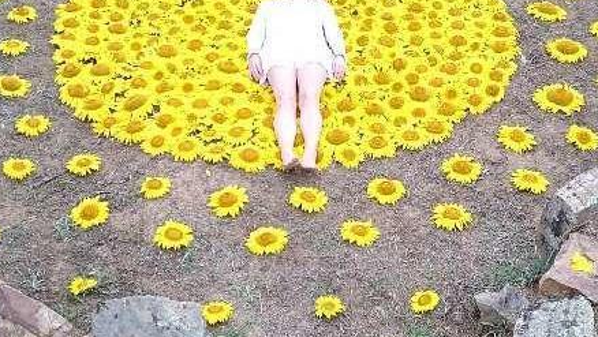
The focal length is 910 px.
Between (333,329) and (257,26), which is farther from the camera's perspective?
(257,26)

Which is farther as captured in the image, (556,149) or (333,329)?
(556,149)

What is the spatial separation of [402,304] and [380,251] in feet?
1.47

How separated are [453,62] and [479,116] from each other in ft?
2.00

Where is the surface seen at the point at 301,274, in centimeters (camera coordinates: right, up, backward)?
(2, -66, -570)

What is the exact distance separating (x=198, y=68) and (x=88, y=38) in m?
1.06

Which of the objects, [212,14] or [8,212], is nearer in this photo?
[8,212]

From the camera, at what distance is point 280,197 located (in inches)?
245

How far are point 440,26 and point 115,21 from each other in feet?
8.89

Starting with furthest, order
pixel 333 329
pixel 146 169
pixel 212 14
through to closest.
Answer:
pixel 212 14 > pixel 146 169 > pixel 333 329

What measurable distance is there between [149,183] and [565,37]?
378 cm

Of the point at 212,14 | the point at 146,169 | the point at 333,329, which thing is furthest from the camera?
the point at 212,14

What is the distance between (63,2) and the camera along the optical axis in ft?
26.2

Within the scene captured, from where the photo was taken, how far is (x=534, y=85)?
23.4 feet

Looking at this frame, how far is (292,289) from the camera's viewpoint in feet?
18.4

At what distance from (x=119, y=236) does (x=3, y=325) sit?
3.93 ft

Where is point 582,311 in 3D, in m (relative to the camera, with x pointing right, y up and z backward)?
(1.47, -0.74, -4.66)

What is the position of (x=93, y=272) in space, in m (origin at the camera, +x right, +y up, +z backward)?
(-1.26, -0.64, -5.70)

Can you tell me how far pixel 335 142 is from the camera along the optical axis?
6544 millimetres

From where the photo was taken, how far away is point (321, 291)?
18.4ft

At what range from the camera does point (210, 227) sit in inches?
236

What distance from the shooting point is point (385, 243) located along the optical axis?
5.92 metres

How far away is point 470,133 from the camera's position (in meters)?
6.70
